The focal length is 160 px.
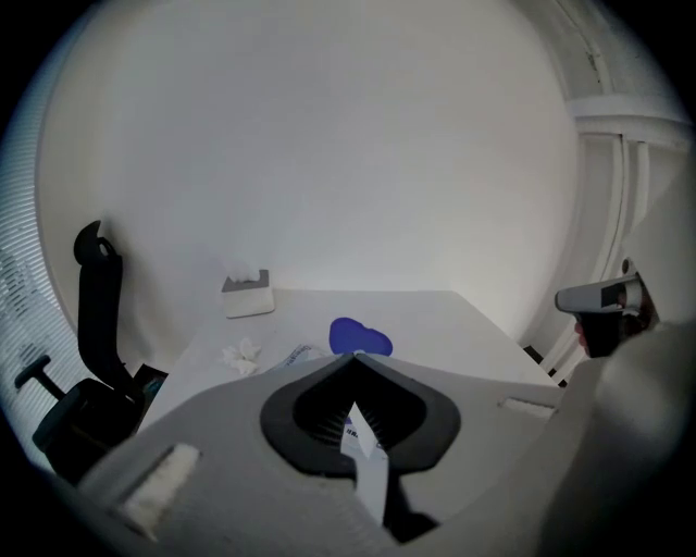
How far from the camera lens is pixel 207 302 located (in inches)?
14.77

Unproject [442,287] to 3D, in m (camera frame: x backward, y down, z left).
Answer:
(-0.571, 0.049, -0.347)

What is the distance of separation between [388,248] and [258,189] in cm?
39.6

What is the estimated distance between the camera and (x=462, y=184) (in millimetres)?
418

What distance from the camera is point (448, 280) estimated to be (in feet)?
1.840

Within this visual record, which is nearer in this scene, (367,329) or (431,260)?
(367,329)

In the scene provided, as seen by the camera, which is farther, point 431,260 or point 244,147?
point 431,260

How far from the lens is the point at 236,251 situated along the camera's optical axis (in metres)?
0.416

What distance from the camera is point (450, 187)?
42.0 centimetres

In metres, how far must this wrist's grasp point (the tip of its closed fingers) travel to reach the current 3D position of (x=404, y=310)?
0.367

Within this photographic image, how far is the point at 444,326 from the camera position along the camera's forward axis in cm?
38.2

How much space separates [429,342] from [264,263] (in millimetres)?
476

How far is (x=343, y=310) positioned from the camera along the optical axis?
42.5 cm

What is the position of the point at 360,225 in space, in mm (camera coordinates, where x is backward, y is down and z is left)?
(-441, -135, -29)

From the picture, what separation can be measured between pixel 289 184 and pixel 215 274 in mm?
358

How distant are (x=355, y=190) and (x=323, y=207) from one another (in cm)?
9.3

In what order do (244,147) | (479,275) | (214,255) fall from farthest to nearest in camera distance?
(479,275) > (214,255) > (244,147)

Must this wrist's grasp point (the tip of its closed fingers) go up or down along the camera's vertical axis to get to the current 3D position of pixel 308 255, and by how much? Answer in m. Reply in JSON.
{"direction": "up", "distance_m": 0.109}

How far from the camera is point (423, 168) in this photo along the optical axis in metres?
0.390

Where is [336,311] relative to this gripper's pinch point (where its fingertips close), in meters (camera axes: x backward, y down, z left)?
(-0.310, 0.043, 0.043)

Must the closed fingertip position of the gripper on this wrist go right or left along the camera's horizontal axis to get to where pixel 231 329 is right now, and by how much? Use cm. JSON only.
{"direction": "left", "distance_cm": 27.5}

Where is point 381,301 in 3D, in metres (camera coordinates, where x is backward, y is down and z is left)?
(-0.480, 0.081, -0.093)

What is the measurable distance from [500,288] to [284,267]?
950 millimetres

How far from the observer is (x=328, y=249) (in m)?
0.457

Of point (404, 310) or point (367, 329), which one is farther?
point (404, 310)

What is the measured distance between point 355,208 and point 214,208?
0.389 m

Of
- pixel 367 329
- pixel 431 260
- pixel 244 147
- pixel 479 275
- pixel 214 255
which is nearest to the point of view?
pixel 367 329
